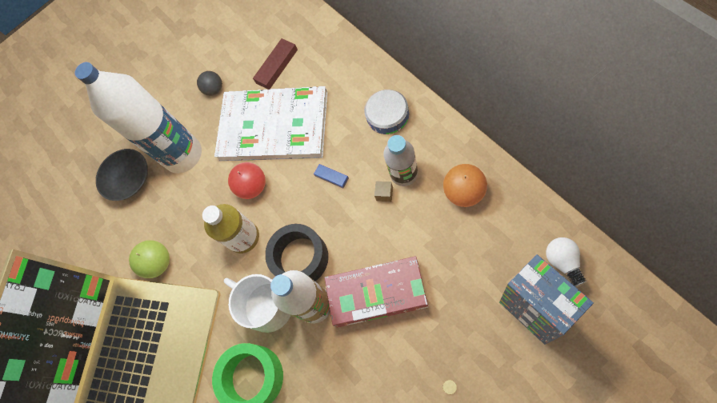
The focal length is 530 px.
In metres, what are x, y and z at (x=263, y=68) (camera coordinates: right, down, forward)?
(-0.200, -0.281, 1.110)

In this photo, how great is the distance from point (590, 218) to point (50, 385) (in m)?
1.119

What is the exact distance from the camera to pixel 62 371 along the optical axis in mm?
920

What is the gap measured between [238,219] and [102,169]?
0.379 metres

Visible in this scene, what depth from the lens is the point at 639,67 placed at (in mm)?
713

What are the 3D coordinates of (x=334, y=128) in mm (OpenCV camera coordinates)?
(-49, -147, 1056)

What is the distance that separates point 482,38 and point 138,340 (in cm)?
84.8

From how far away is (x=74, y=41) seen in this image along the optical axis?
1.261 meters

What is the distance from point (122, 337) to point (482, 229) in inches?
27.09

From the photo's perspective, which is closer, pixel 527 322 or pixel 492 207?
pixel 527 322

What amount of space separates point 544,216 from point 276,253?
0.482 m

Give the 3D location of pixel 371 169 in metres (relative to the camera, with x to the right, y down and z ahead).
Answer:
(0.025, -0.062, 1.011)

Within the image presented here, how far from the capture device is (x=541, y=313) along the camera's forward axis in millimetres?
710

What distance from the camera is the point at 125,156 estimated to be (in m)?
1.100

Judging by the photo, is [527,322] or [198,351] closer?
[527,322]

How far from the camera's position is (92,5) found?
4.232 ft

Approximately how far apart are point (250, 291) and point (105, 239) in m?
0.344

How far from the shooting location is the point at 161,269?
980 millimetres

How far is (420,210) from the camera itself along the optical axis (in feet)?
3.170

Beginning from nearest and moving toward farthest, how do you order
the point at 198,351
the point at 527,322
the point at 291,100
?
the point at 527,322 → the point at 198,351 → the point at 291,100

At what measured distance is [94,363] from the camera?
967 mm

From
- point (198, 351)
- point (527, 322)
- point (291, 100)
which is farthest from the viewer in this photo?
point (291, 100)
